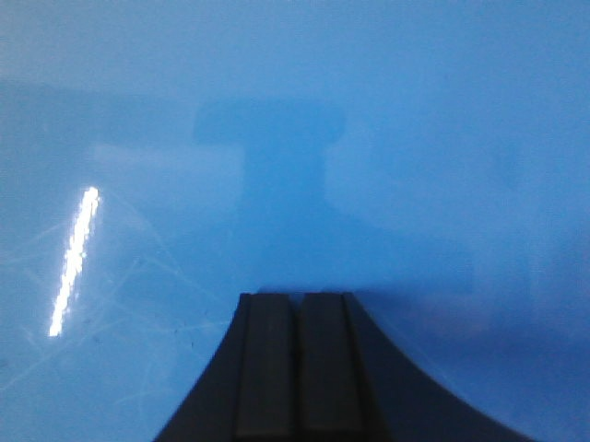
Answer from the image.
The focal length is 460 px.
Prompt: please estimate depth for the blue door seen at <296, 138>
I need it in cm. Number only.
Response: 12.0

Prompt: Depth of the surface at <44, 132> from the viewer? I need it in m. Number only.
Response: 0.121

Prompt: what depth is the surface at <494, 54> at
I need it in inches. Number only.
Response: 4.6

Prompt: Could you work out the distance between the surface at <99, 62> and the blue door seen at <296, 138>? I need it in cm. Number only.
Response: 5.6

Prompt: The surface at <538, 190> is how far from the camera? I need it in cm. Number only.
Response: 11.9

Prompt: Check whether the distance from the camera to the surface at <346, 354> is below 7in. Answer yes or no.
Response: yes

